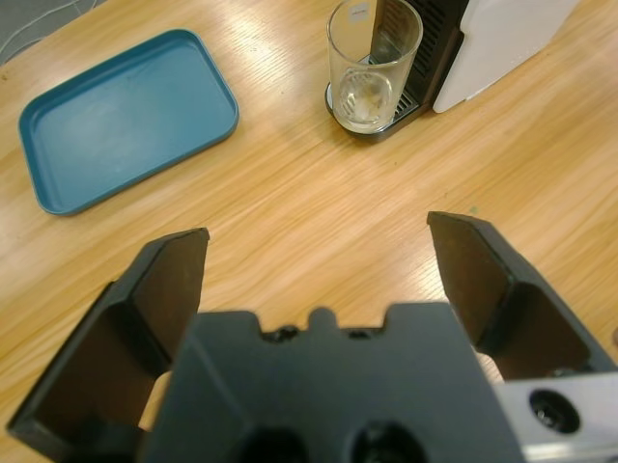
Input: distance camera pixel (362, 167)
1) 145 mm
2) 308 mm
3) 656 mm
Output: 2)
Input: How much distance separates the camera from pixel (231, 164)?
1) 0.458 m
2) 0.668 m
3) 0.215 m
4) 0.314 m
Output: 4)
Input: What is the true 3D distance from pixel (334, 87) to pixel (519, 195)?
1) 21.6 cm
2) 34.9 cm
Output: 1)
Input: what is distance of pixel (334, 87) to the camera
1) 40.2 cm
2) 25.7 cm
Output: 2)
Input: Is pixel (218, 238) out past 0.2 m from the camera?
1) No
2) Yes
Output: 2)
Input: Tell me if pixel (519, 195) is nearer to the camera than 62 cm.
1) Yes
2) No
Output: 1)
